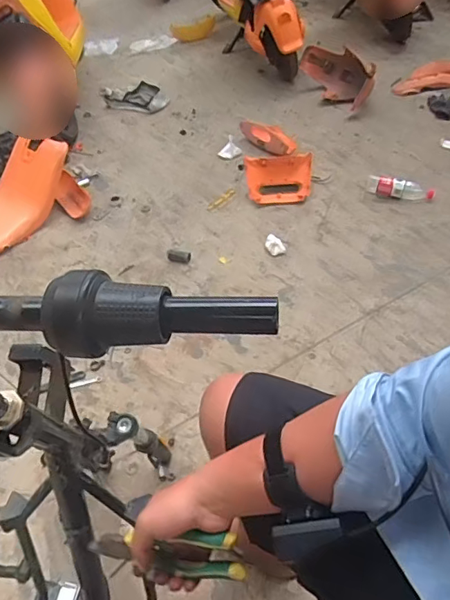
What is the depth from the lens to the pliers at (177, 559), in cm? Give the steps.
Opposite edges: (90, 548), (232, 551)
Physical size parallel to the image plane ~ 15.8 cm
Size in the image = sqrt((232 - 90)**2 + (551 - 548)**2) = 142 px
Focal length ~ 490 px
Distance from the camera = focal length * physical size / size in the image = 490 * 15.8 / 142 = 54.5 cm
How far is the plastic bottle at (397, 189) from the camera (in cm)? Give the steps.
Opposite edges: (368, 183), (434, 196)
Physical size parallel to the image plane ~ 23.2 cm
Size in the image = sqrt((434 - 368)**2 + (196 - 183)**2) = 67 px
Distance from the camera = focal length * physical size / size in the image = 490 * 23.2 / 67 = 169.7 cm
